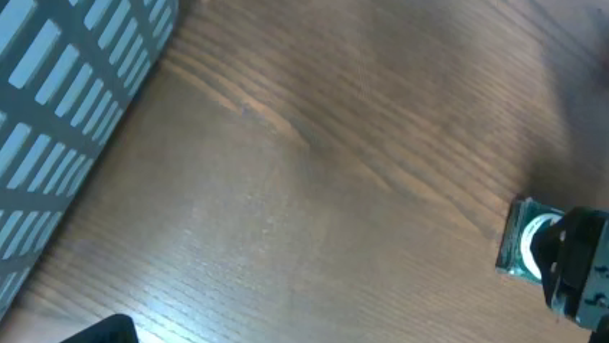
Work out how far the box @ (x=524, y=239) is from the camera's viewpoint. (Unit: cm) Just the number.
36.3
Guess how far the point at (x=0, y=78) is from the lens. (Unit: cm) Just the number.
16.6
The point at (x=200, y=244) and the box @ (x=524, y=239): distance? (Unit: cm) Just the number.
25.6
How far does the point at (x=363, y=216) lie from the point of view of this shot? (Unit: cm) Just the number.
37.5
